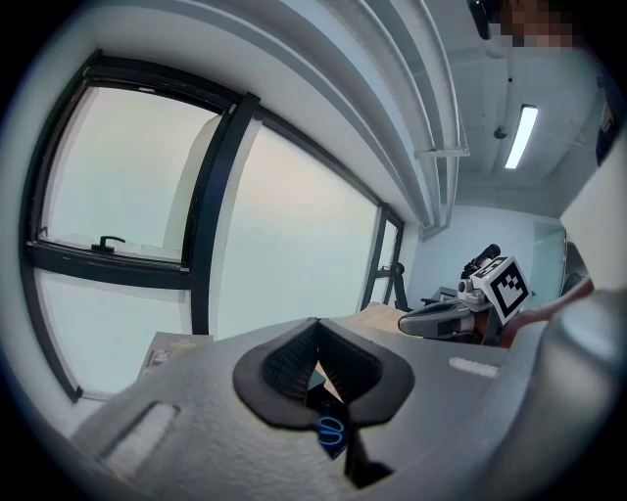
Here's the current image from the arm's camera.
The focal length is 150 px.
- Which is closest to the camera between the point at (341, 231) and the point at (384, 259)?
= point at (341, 231)
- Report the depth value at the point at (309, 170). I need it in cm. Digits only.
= 91.1
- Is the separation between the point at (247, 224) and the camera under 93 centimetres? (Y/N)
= Y
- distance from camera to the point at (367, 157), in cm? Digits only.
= 86.3
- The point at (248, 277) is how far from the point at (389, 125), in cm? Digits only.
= 130.6
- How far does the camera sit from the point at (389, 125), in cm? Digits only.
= 76.1
